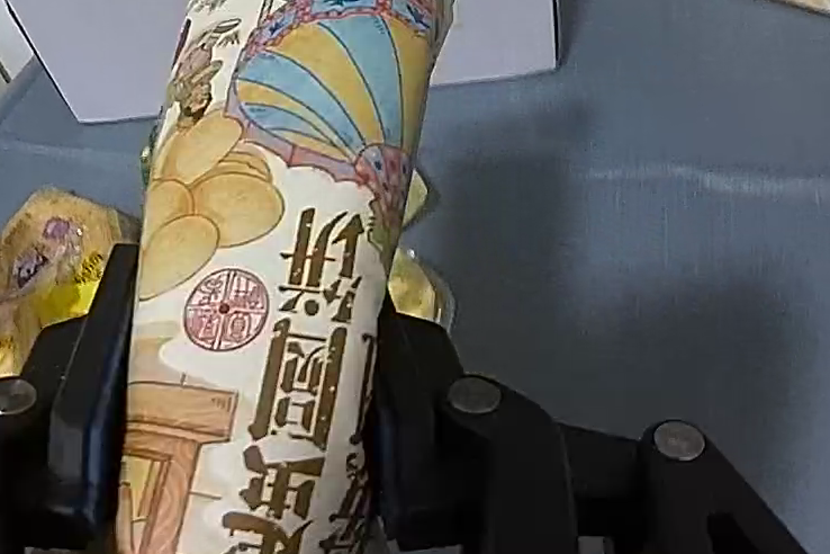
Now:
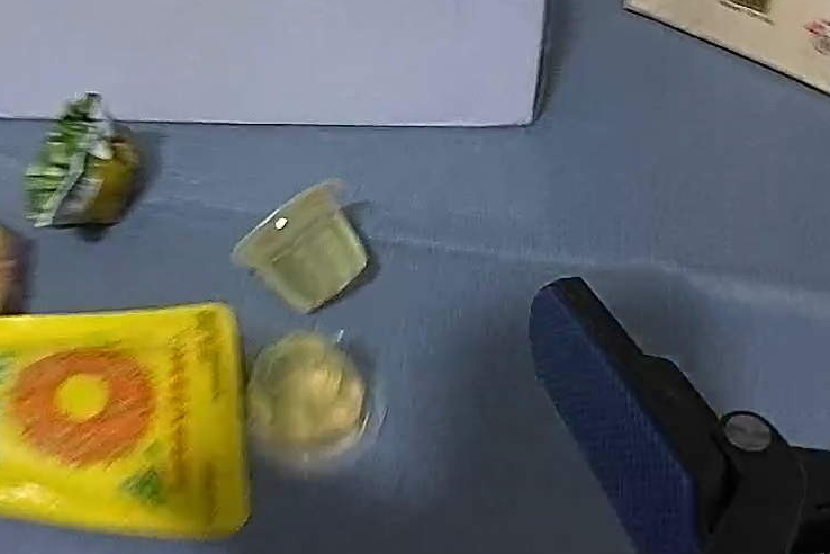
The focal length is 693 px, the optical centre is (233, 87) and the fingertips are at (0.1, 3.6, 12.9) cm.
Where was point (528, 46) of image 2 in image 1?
[545, 6]
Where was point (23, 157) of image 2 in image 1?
[130, 150]
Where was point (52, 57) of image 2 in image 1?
[143, 64]
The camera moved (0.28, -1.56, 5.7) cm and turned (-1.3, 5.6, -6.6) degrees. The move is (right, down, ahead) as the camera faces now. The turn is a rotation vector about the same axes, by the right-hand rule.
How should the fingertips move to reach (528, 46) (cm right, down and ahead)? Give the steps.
In image 1: (545, 6)
Lens distortion: too large to triangulate
Depth ≈ 25.3 cm
Right of the camera ≈ 11.5 cm
Down from the camera ≈ -1.6 cm
From the fingertips = (right, down, depth) - fingertips = (11.5, -1.6, 25.3) - (0.1, 3.6, 12.9) = (11.4, -5.2, 12.4) cm
Between the fingers? no
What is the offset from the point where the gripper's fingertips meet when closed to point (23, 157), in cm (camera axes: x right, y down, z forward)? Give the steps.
In image 1: (130, 150)
Lens distortion: small
Without the rotation = (130, 150) rotated by (1.3, -5.6, 6.6) degrees = (54, 119)
Shift in y = 119 - 157 = -38 px
Pixels from centre = 119 - 87 = 32 px
Depth = (focal length * move down - pixels from centre * move ahead) / shift = (693 * (-1.56) - 32 * 5.7) / (-38) = (-1081.08 - 182.4) / (-38) = -1263.48 / (-38) = 33.2 cm
Right of the camera ≈ -10.5 cm
Down from the camera ≈ 3.4 cm
From the fingertips = (right, down, depth) - fingertips = (-10.5, 3.4, 33.2) - (0.1, 3.6, 12.9) = (-10.6, -0.2, 20.3) cm
Between the fingers? no
